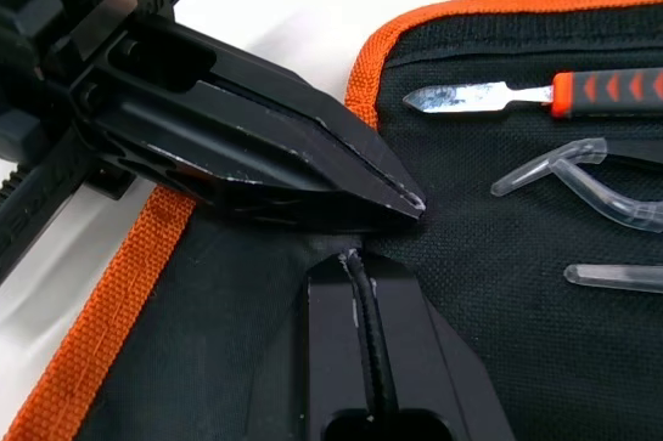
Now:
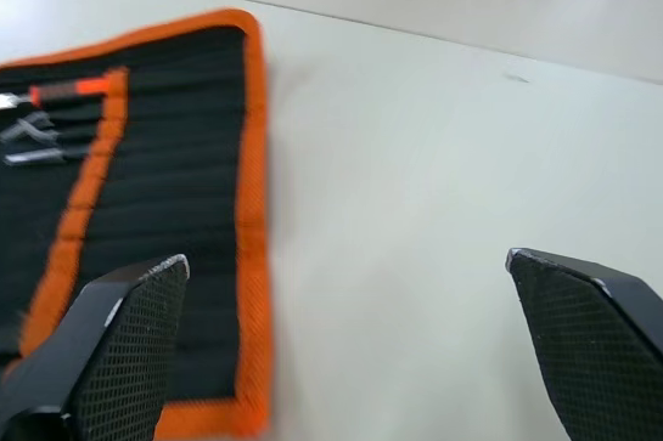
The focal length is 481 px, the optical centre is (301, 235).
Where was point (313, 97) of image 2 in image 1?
out of view
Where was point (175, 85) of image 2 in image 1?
out of view
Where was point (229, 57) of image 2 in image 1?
out of view
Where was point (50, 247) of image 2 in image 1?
out of view
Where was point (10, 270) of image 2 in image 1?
out of view
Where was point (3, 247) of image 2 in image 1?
out of view
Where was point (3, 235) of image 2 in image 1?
out of view
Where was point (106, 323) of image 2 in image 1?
on the gripper
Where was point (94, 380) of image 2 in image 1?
on the gripper
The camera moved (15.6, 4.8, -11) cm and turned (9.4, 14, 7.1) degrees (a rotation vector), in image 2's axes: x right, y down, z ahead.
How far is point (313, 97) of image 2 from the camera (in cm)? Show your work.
In image 1: out of view, so can't triangulate
Depth ≈ 21.1 cm
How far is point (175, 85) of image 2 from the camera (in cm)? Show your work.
In image 1: out of view, so can't triangulate
Depth ≈ 22.3 cm
